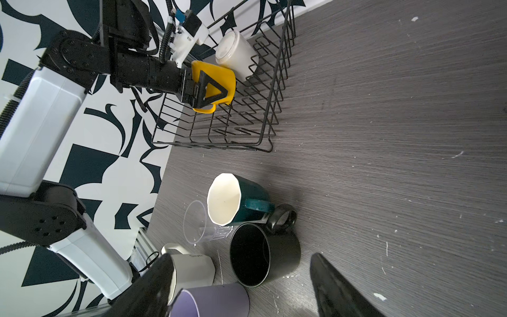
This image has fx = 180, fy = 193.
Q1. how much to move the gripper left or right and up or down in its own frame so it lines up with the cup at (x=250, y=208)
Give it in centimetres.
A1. Right: 0.9 centimetres and down: 11.4 centimetres

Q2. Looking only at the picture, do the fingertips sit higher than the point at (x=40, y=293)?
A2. Yes

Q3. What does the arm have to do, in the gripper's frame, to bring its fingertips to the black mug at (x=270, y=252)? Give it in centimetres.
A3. Right: 3.4 centimetres, down: 12.8 centimetres and forward: 10.3 centimetres

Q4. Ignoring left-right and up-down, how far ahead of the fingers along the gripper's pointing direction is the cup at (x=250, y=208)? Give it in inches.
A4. 6.7 inches

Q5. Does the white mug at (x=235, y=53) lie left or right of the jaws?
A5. Left

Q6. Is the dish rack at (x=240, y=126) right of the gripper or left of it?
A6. Left

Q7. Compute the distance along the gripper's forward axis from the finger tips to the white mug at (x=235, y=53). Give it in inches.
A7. 15.6 inches

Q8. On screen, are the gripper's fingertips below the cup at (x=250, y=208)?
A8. Yes

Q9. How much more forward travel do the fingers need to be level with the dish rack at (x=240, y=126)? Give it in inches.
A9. 16.3 inches

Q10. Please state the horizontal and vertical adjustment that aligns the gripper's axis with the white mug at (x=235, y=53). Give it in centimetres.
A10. Left: 2.4 centimetres and up: 10.9 centimetres

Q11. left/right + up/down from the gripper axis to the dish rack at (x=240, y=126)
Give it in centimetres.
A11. Left: 1.5 centimetres and down: 5.3 centimetres

